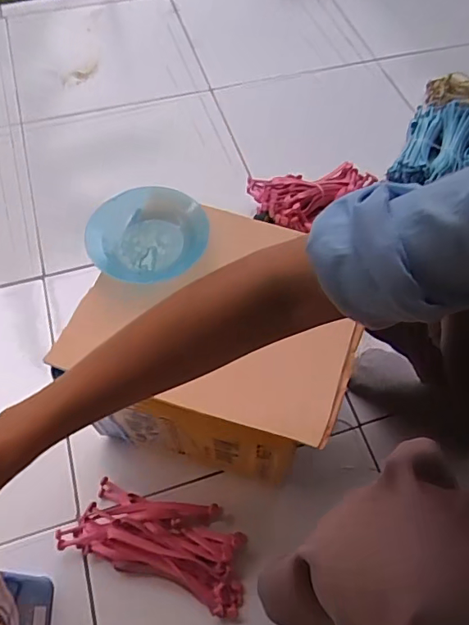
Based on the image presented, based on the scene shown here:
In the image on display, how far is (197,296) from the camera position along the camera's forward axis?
32.4cm

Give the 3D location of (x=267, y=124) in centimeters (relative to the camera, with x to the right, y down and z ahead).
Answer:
(8.0, -44.5, 119.8)

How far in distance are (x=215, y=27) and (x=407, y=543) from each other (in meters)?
1.340

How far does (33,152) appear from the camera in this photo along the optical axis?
111.0cm

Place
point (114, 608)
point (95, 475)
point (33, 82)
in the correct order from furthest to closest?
point (33, 82) → point (95, 475) → point (114, 608)

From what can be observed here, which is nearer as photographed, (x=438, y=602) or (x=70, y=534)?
(x=438, y=602)

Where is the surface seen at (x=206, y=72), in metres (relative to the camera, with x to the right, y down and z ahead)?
(-0.074, -0.644, 1.371)

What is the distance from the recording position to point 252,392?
0.468 meters

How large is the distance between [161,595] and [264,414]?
1.039ft

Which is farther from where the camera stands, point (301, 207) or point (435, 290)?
point (301, 207)

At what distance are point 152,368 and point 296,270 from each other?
11.2 cm

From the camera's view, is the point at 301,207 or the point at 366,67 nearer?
the point at 301,207

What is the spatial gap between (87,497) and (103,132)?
2.455ft

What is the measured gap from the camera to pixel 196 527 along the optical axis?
0.622 metres

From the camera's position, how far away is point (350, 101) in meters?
1.211

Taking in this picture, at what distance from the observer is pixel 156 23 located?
122.1 centimetres

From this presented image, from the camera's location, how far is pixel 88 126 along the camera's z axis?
3.452 ft

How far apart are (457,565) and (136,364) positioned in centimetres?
22.3

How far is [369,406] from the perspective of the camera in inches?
27.68

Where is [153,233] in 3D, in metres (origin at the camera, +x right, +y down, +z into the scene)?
(-0.089, -0.087, 0.566)

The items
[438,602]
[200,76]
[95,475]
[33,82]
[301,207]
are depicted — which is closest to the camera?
[438,602]

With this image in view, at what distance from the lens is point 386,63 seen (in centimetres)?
115.4

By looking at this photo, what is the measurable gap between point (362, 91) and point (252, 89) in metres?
0.302
